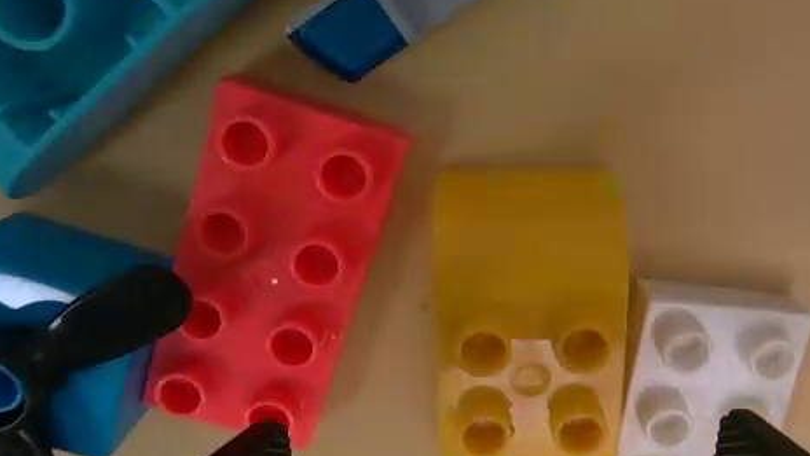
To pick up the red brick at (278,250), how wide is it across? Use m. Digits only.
0.032
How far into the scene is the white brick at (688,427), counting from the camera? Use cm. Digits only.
12.9
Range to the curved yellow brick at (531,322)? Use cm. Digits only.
11.3
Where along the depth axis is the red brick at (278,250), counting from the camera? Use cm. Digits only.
11.8
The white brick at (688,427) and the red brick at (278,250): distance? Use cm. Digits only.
8.3
